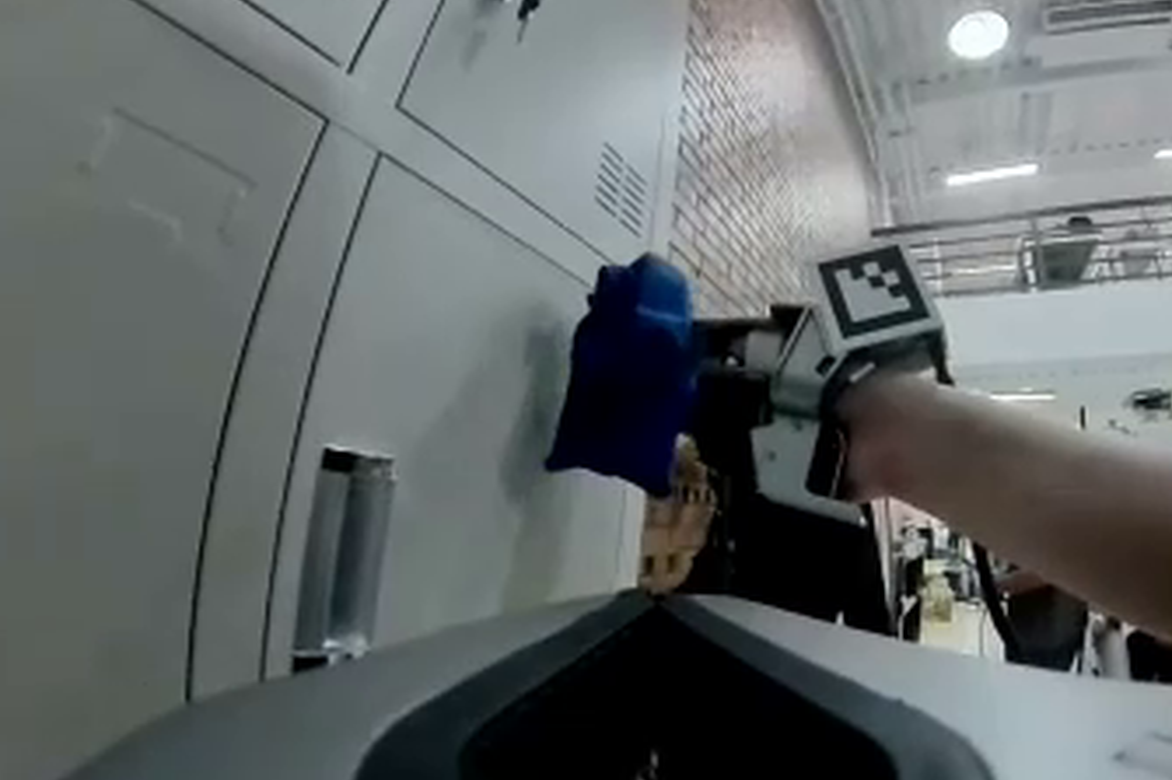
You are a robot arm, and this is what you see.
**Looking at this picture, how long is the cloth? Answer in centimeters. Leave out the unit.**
13.9

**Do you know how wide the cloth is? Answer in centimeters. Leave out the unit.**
8.1

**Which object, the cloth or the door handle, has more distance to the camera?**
cloth

